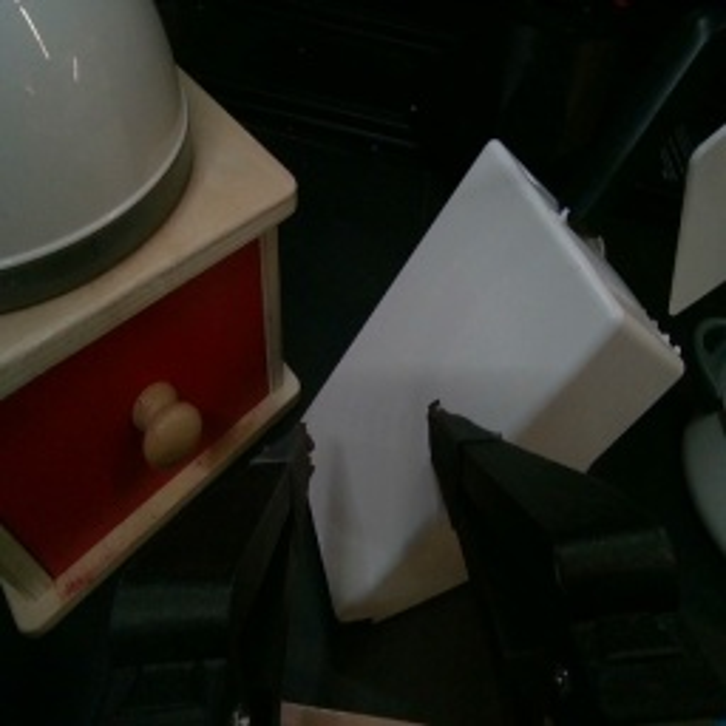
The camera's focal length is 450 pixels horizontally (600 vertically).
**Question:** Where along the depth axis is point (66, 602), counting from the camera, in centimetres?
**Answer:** 18.9

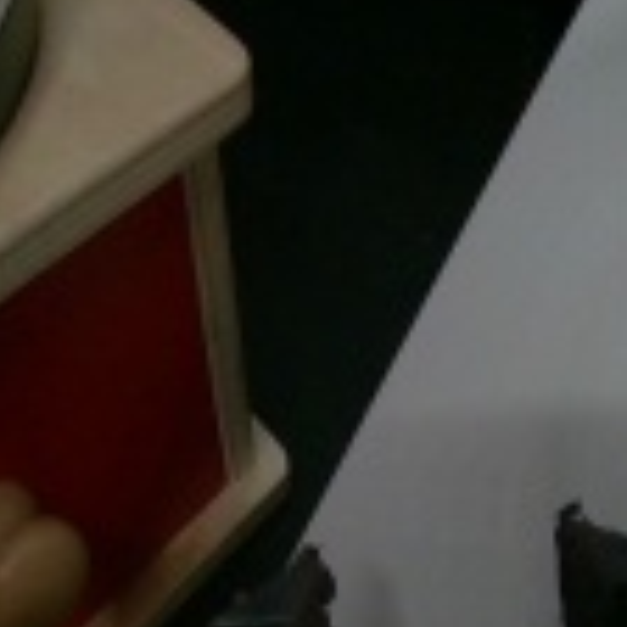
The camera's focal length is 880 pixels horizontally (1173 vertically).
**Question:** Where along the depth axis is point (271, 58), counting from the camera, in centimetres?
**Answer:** 37.1

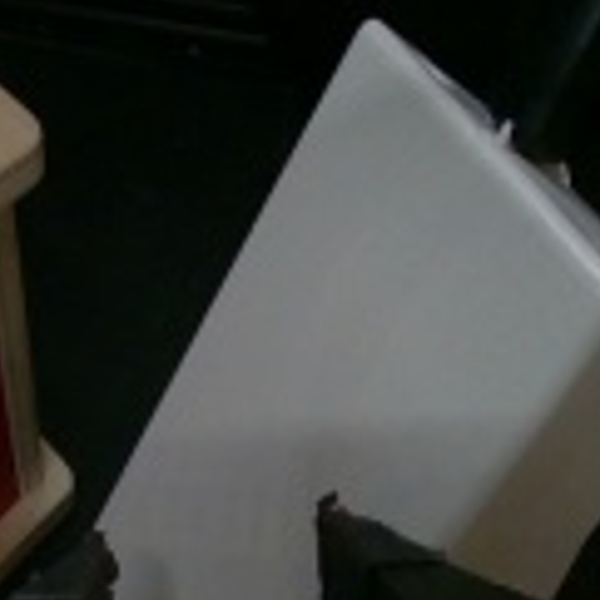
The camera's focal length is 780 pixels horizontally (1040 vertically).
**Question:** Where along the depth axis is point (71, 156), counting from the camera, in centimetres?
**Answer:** 34.8

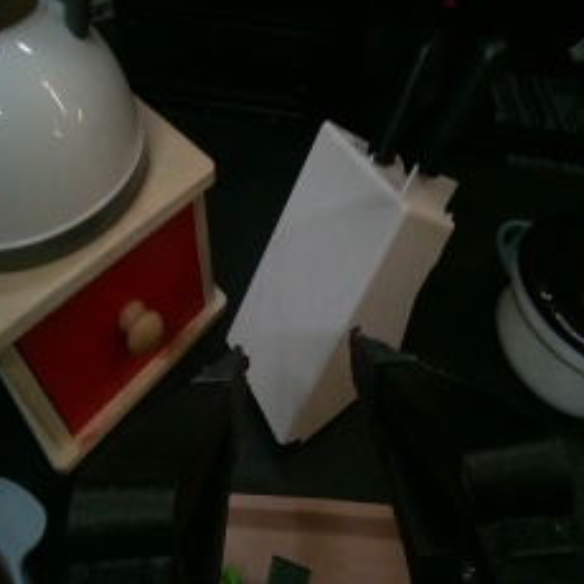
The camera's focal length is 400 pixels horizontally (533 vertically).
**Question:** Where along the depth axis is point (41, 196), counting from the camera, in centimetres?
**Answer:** 19.0

